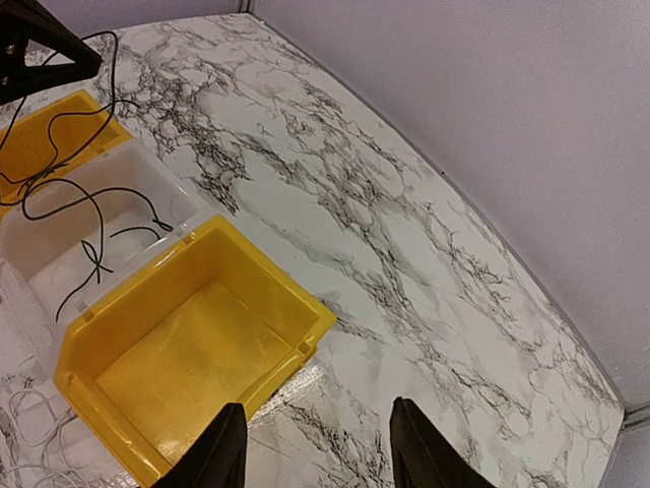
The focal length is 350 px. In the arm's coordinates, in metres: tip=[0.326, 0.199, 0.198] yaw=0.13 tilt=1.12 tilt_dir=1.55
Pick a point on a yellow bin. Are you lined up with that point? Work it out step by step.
Yellow bin: at (210, 327)
Where the gripper would land, going straight down: (248, 447)
Error right in the picture ≈ -0.039 m
Error up in the picture ≈ 0.097 m
Picture right, in the arm's axes = (cos(yaw), sin(yaw)) = (cos(0.13), sin(0.13)) = (0.992, 0.130)
Picture up, in the arm's axes = (-sin(yaw), cos(yaw)) = (-0.130, 0.992)
Move = error right × picture right + error up × picture up = -0.039 × (0.992, 0.130) + 0.097 × (-0.130, 0.992) = (-0.051, 0.091) m
New position = tip + move = (0.326, 0.199) + (-0.051, 0.091) = (0.275, 0.290) m
Length of the move = √((-0.051)² + 0.091²) = 0.104 m
Lined up (within 0.02 m)? 0.104 ≥ 0.02, so no
